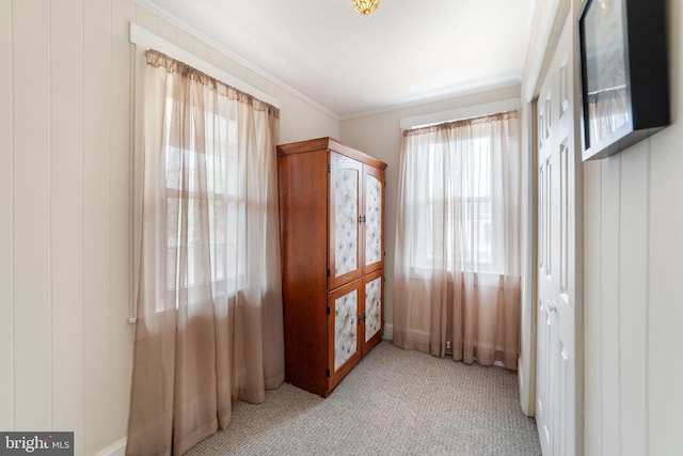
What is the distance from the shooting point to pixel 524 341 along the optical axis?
203 centimetres

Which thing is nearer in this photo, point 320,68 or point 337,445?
point 337,445

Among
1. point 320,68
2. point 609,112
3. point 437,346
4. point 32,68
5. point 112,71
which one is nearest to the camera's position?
point 609,112

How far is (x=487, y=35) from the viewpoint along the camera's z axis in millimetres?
1950

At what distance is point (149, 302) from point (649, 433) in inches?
79.4

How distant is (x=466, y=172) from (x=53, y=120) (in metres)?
3.01

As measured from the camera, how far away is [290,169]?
2.38m

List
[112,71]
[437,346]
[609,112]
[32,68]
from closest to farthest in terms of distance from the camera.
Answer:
[609,112] < [32,68] < [112,71] < [437,346]

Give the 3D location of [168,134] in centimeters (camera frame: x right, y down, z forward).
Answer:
(-105, -57, 166)

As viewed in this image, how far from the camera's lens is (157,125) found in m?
1.62

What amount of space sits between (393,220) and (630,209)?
267 centimetres

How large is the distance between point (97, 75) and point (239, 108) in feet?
2.77

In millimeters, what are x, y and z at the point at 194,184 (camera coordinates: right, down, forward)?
(-957, -285, 1791)

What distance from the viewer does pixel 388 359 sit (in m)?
2.84

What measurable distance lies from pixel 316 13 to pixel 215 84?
0.84 metres

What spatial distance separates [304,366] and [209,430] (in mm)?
774

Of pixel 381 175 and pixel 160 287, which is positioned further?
pixel 381 175

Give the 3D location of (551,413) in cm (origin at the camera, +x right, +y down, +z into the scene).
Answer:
(108, 96, 142)

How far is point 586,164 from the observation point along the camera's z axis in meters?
0.93

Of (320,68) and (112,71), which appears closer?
(112,71)

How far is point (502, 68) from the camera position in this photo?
2.40 meters

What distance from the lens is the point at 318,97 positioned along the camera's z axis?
2.99 meters

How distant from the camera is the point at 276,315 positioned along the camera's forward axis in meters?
2.35
